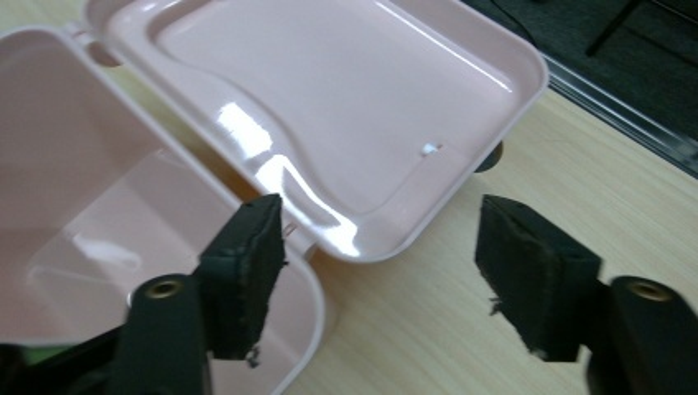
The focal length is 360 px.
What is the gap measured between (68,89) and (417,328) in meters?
0.261

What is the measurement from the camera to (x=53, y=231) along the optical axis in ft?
0.888

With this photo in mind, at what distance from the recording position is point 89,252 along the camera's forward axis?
10.61 inches

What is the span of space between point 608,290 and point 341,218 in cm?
11.2

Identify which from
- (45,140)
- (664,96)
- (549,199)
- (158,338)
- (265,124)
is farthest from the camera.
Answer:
(664,96)

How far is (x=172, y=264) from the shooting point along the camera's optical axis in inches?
10.39

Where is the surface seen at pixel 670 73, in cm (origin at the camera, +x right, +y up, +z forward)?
(92.0, 35.3, 101.5)

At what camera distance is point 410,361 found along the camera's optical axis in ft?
0.781

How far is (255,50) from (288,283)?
0.156 metres

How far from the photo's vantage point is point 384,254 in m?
0.147

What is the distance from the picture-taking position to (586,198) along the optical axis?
26.8 centimetres

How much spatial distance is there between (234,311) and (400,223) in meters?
0.103

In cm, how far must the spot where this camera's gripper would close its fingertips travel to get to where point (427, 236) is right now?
16.1

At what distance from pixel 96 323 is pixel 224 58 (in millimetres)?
207

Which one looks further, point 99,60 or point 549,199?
point 549,199

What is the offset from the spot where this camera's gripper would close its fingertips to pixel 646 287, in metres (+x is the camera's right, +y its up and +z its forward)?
(0.044, -0.009, -0.049)

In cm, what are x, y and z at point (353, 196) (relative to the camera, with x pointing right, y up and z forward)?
(0.2, 0.0, 17.3)

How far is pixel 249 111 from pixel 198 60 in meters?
0.051

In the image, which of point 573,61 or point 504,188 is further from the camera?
point 573,61

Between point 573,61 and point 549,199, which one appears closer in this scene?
point 549,199

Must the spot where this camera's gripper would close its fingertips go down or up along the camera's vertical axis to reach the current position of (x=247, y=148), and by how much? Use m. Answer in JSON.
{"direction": "up", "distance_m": 0.030}

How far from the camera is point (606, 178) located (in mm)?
272

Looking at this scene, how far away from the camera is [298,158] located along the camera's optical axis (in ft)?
0.589

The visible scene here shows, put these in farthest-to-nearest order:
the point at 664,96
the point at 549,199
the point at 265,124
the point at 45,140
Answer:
the point at 664,96
the point at 549,199
the point at 45,140
the point at 265,124

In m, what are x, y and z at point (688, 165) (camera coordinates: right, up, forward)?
(0.890, 0.082, 0.930)

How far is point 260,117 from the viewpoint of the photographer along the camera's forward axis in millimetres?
186

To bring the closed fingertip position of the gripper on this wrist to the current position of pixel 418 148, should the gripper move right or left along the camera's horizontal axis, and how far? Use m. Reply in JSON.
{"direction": "right", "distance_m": 0.028}
